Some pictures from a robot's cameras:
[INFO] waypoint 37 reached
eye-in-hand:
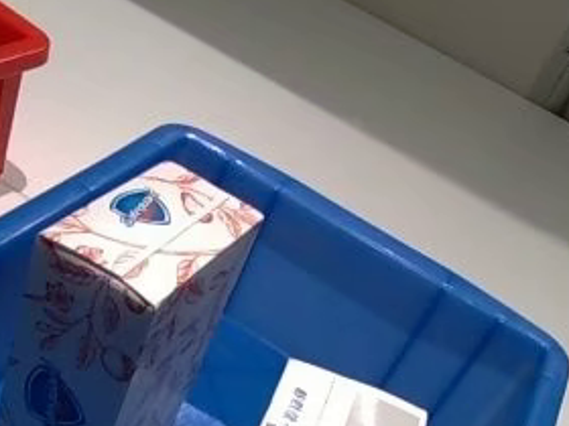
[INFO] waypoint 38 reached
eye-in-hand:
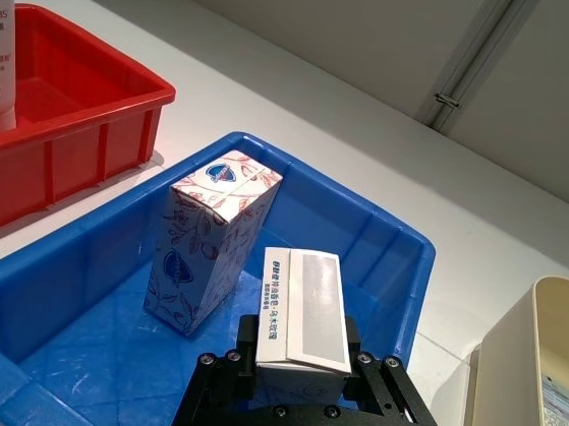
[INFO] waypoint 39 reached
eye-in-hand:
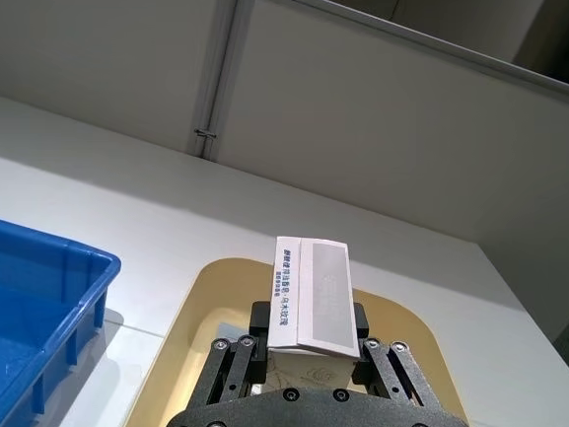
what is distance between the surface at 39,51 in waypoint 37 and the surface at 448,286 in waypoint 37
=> 0.192 meters
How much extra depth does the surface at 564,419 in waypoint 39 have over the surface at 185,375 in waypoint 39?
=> 0.098 meters
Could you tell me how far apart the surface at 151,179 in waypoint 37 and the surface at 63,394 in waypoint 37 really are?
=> 0.065 meters
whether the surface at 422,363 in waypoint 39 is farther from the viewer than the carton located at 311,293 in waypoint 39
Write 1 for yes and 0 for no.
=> 1
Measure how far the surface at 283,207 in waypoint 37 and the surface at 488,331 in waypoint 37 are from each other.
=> 0.091 meters
